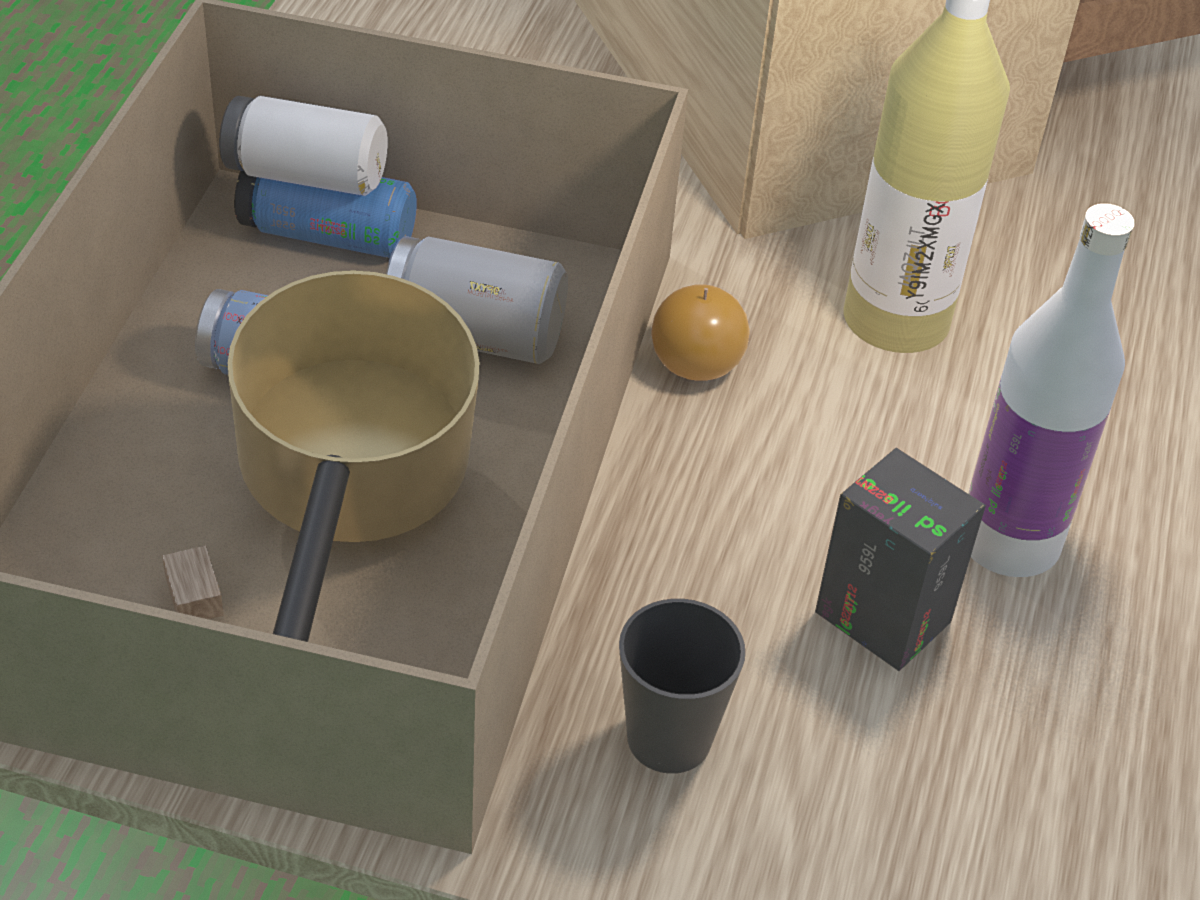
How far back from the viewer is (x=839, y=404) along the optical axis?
154.1 centimetres

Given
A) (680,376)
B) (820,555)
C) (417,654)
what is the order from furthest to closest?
1. (680,376)
2. (820,555)
3. (417,654)

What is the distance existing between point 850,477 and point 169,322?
0.545 m

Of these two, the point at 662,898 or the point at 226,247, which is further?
the point at 226,247

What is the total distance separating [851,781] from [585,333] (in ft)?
1.487

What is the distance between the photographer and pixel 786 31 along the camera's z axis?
5.017 feet

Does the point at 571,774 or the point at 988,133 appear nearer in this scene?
the point at 571,774

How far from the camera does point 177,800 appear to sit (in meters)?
1.255

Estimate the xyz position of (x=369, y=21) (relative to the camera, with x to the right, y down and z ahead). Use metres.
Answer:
(-0.217, -0.403, 1.863)

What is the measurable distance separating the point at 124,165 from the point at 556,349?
35.7 cm

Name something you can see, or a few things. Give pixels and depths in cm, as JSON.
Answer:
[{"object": "cup", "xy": [681, 665], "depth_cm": 130.2}]

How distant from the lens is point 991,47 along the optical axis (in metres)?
1.417

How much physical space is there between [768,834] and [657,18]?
777 millimetres

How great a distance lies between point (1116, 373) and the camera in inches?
51.25

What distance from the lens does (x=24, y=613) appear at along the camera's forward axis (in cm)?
117.0

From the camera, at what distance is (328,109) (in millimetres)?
1553

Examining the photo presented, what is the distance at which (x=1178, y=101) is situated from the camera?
72.84 inches

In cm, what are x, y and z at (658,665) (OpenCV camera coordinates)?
(3.8, 14.1, 130.0)
